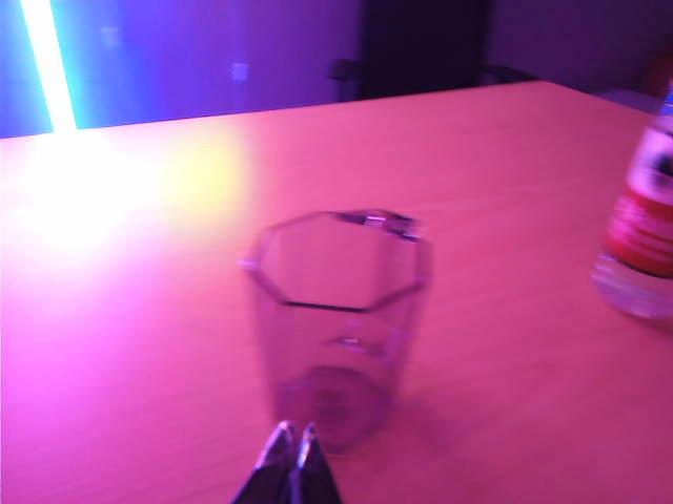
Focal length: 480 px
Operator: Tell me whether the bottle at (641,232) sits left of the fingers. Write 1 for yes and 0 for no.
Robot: 0
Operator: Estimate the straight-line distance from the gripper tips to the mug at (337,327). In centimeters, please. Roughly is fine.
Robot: 9 centimeters
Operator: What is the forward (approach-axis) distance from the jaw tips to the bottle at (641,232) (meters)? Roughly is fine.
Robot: 0.22 meters
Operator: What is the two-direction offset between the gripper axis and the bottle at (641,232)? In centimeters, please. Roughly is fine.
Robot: right 20 centimeters and down 6 centimeters
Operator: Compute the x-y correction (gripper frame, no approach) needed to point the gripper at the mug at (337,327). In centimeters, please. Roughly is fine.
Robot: right 1 centimeter and down 4 centimeters
